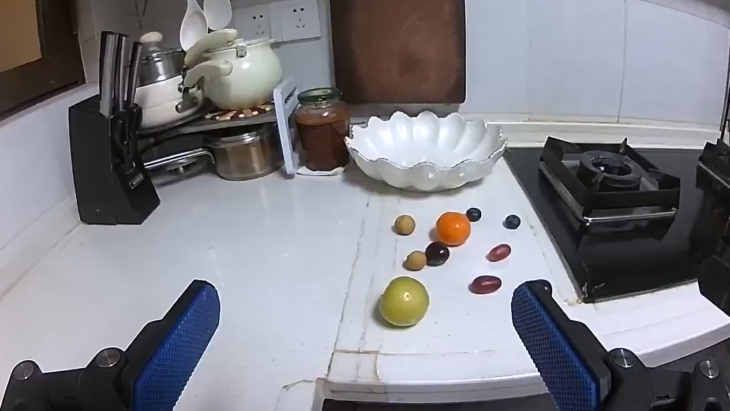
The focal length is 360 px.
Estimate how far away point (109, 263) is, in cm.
43.6
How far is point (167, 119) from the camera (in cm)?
60.4
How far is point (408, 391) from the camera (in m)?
0.27
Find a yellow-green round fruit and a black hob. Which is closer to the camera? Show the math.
Yellow-green round fruit: pixel (405, 301), depth ≈ 31.0 cm
Black hob: pixel (617, 259), depth ≈ 35.5 cm
Comparison: 31.0 < 35.5
Answer: yellow-green round fruit
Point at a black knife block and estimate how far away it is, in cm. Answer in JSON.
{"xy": [114, 189], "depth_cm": 50.3}
